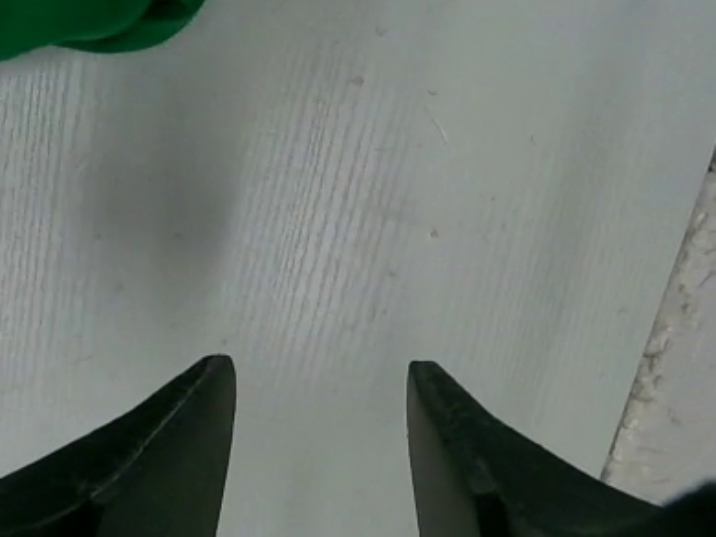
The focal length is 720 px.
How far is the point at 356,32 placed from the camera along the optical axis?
0.757ft

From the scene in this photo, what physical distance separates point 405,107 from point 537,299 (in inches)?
3.58

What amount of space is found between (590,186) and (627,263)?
37mm

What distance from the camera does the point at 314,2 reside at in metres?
0.225

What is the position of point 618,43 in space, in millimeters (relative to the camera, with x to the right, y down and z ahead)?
(93, -81, 259)

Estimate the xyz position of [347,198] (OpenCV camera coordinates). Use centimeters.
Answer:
(-0.4, -2.3, 24.3)

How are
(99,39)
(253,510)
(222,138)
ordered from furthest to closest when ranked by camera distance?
(253,510)
(222,138)
(99,39)

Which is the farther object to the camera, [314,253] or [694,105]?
[694,105]

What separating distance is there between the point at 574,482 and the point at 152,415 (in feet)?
0.204

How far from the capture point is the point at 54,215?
0.217 meters

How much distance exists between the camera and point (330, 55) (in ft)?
0.755

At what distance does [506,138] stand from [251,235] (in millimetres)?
96

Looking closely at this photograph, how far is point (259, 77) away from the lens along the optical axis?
0.739ft

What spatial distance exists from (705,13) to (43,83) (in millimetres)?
231

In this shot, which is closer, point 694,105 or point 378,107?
point 378,107

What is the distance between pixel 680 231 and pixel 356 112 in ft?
0.470

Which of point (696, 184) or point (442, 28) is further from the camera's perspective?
point (696, 184)

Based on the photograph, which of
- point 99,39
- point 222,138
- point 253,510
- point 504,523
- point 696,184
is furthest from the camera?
point 696,184

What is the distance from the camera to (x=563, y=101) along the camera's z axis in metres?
0.258

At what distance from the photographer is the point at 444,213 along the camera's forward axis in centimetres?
25.5

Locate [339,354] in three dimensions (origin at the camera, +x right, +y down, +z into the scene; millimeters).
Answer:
(-7, 31, 257)

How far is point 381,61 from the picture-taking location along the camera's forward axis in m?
0.236

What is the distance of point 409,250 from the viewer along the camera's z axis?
0.255 meters
